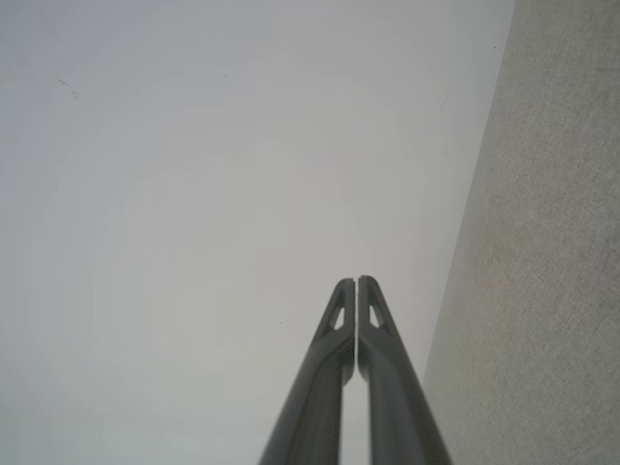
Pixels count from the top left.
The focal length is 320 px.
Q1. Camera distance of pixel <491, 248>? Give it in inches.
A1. Approximately 11 in.

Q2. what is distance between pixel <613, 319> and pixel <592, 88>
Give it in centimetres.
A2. Straight line: 13 cm.

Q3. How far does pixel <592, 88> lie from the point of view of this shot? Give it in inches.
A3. Pixel <592, 88> sits about 6 in away.

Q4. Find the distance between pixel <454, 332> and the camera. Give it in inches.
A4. Its depth is about 16 in.

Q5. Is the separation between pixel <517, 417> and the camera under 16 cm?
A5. No.

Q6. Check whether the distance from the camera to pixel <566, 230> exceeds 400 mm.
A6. No.

